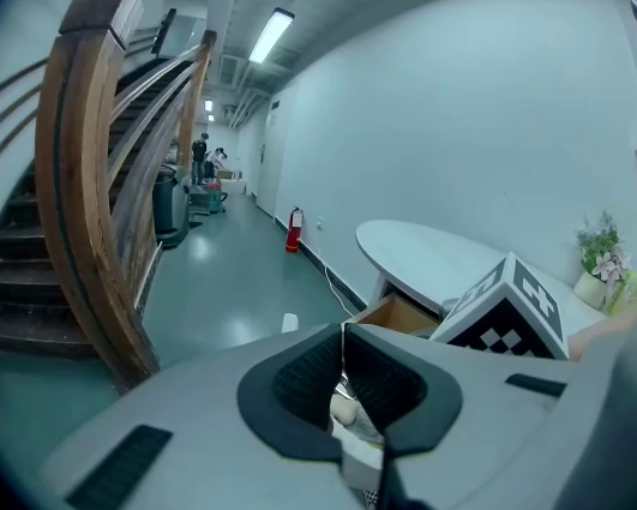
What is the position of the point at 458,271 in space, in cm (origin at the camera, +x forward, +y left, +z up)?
(30.1, -27.9, -4.0)

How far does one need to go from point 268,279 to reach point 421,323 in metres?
1.337

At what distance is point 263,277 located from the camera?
1.538 m

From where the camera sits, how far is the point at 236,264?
1639mm

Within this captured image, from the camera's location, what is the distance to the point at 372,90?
0.964 metres

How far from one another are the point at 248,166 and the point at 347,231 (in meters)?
4.527

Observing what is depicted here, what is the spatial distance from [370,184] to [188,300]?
57.49 inches

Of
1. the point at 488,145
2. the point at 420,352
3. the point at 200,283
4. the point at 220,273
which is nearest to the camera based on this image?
the point at 420,352

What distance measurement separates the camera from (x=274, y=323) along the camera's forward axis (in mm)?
1131

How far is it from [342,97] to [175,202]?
5.961 ft

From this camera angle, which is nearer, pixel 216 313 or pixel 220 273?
pixel 216 313

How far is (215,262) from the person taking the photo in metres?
1.601

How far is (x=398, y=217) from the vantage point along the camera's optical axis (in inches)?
37.48

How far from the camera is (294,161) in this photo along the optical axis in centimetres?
210.8

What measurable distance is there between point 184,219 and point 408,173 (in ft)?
7.098

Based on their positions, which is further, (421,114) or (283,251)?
(283,251)

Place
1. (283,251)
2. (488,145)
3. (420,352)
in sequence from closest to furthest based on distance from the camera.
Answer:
1. (420,352)
2. (488,145)
3. (283,251)

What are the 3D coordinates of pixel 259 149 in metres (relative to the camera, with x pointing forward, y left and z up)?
(3.800, 1.433, 2.427)

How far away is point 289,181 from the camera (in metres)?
2.255

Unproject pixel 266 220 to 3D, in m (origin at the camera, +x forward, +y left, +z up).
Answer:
(2.932, 0.854, 0.561)

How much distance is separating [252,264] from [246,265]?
0.192ft

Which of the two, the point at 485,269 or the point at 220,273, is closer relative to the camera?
the point at 485,269

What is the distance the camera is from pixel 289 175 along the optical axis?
225.7 centimetres
